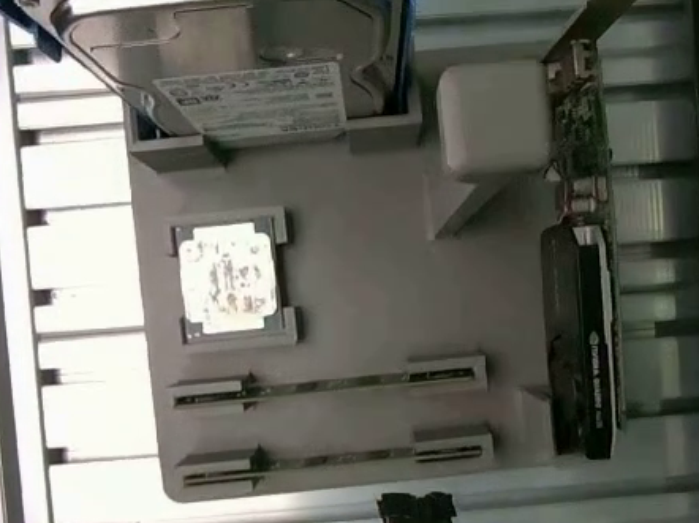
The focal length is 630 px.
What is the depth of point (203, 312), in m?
0.287
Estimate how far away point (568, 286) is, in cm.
24.0
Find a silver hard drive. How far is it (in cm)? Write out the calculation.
Position in the image: (269, 54)
Edge pixels: (90, 70), (400, 42)
Size in pixels = √((400 - 90)² + (70 - 42)²) = 311 px
Actual size ≈ 9.9 cm
Depth = focal length × actual size / size in pixels = 630 × 9.9 / 311 = 20.1 cm
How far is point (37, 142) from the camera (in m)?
0.307
